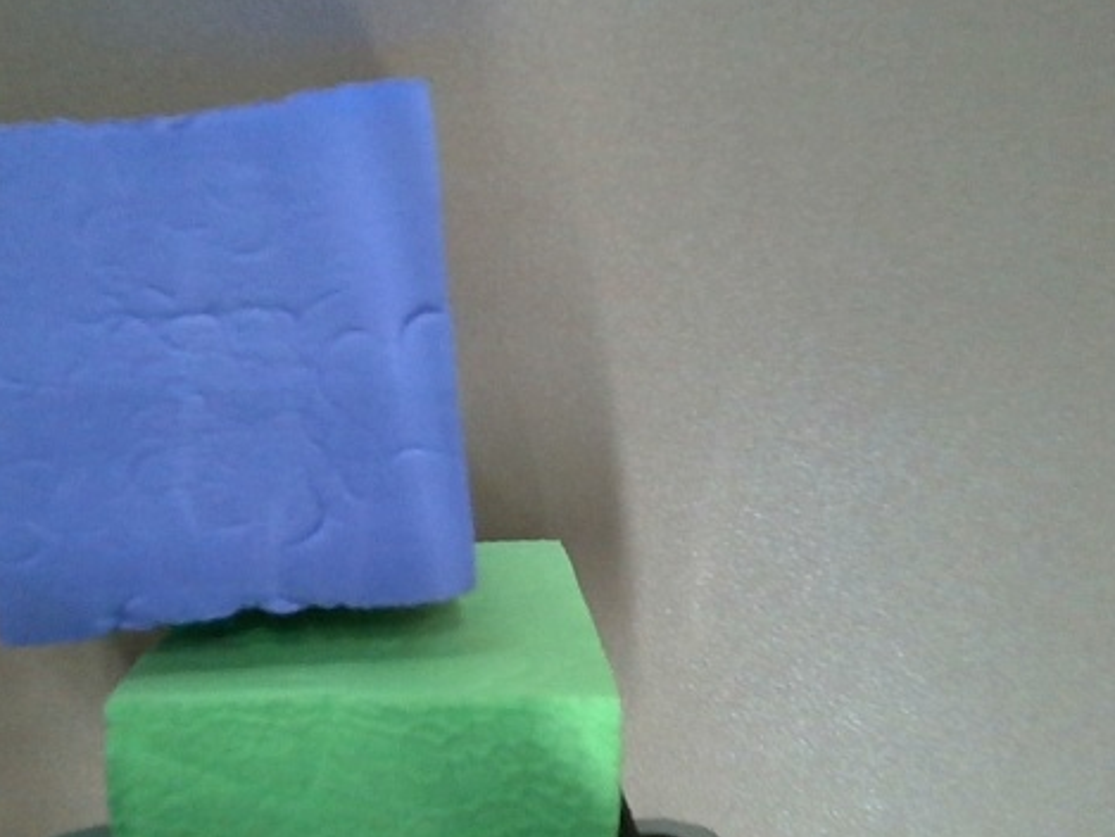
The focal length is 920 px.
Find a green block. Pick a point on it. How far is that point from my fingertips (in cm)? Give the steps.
Where the fingertips would meet: at (394, 766), depth ≈ 16.4 cm
Green block: at (367, 797), depth ≈ 10.5 cm
Ahead = object depth - fingertip depth = 10.5 - 16.4 = -5.9 cm
Right of the fingertips ≈ 0.1 cm
Down from the fingertips ≈ -1.8 cm
Straight-line distance = sqrt(ahead^2 + right^2 + down^2) = sqrt((-5.9)^2 + 0.1^2 + (-1.8)^2) = 6.2 cm
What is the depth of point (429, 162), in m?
0.103
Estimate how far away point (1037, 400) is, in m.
0.159
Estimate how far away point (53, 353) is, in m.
0.106
